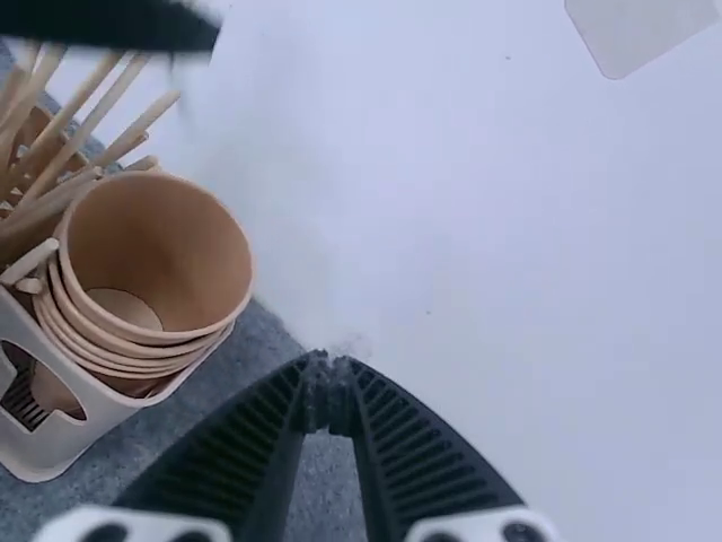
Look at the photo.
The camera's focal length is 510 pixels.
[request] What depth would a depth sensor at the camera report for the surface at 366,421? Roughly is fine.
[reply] It's about 10 cm away.
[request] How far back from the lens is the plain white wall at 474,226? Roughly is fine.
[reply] Looks like 38 cm.
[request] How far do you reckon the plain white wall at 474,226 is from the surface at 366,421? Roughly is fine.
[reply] My estimate is 29 cm.
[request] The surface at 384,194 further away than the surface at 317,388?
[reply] yes
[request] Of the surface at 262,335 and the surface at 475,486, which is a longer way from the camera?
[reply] The surface at 262,335 is further away.
